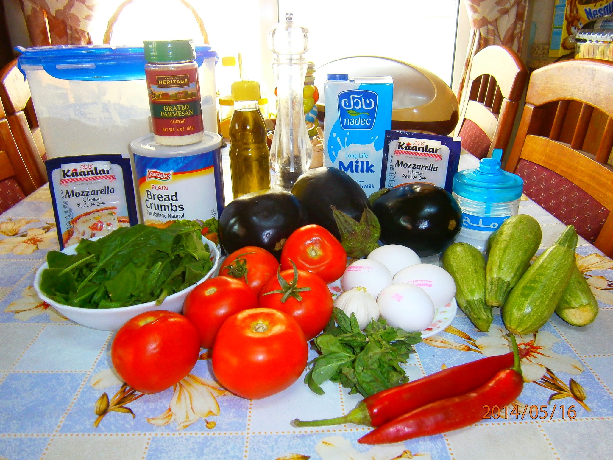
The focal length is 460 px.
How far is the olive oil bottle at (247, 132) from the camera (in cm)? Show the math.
Endpoints: (245, 80), (249, 192)
Physical size: about 15.9 cm
Apparent size = sqrt((249 - 245)^2 + (192 - 80)^2) = 112 px
Depth = focal length * physical size / apparent size = 460 * 15.9 / 112 = 65.3 cm
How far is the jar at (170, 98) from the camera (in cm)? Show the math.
Endpoints: (167, 40), (178, 145)
Physical size: about 12.3 cm
Apparent size = sqrt((178 - 167)^2 + (145 - 40)^2) = 106 px
Depth = focal length * physical size / apparent size = 460 * 12.3 / 106 = 53.4 cm
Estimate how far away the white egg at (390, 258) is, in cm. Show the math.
Endpoints: (367, 258), (420, 258)
Physical size: about 5.6 cm
Apparent size = 420 - 367 = 53 px
Depth = focal length * physical size / apparent size = 460 * 5.6 / 53 = 48.6 cm
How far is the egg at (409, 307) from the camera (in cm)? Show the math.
Endpoints: (378, 307), (434, 307)
Physical size: about 5.1 cm
Apparent size = 434 - 378 = 56 px
Depth = focal length * physical size / apparent size = 460 * 5.1 / 56 = 41.9 cm
